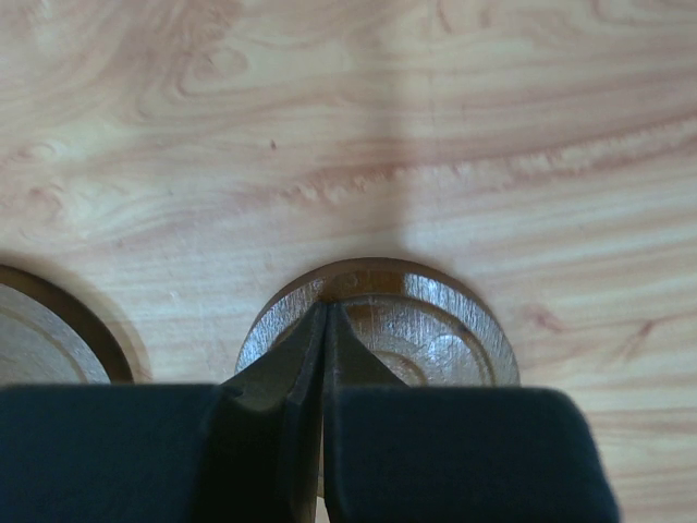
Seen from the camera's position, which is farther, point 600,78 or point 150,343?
point 150,343

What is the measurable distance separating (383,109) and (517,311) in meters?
0.09

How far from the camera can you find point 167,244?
15.6 centimetres

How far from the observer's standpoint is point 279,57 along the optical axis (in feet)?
0.43

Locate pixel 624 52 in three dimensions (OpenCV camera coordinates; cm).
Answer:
(8.5, -6.3, 12.7)

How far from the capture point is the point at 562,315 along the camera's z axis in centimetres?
15.8

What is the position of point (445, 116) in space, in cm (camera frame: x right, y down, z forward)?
(3.2, -4.6, 13.6)

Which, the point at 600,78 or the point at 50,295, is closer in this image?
the point at 600,78

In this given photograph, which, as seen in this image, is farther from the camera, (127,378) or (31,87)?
(127,378)

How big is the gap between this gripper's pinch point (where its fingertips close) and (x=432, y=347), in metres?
0.04

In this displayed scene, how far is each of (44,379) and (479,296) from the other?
176 millimetres

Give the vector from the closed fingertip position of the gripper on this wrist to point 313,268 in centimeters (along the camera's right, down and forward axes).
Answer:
(-0.5, -1.6, 0.7)

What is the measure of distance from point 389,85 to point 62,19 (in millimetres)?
105

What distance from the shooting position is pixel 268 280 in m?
0.16

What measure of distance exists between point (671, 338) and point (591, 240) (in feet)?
0.17

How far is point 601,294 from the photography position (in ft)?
0.51

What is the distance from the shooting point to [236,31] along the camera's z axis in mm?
130

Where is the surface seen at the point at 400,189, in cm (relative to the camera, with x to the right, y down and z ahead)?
(1.9, -2.4, 14.5)

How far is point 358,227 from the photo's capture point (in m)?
0.15

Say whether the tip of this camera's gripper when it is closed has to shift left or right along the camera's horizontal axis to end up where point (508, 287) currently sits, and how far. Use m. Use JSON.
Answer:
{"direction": "right", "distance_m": 0.066}

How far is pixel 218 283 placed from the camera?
0.16 m

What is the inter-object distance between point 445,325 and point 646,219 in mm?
78

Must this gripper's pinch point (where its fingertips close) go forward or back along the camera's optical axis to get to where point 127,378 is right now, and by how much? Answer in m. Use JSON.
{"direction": "forward", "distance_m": 0.024}

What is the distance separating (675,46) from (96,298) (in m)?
0.22

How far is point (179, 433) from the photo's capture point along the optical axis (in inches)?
1.23
